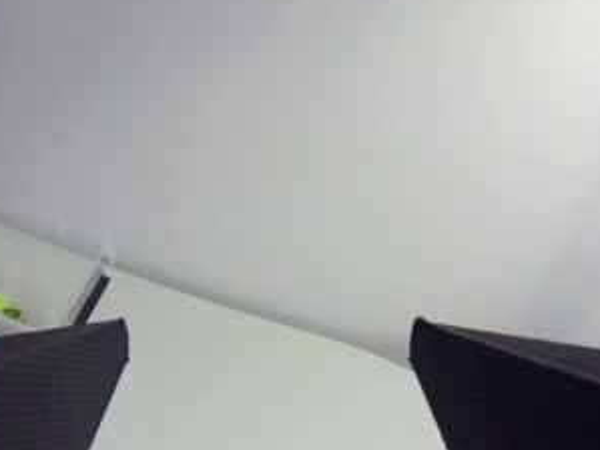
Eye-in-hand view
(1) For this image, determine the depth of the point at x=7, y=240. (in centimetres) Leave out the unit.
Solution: 45.9
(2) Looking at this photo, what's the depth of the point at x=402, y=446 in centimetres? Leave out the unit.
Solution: 58.4
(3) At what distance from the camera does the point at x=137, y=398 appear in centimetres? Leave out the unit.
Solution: 50.6
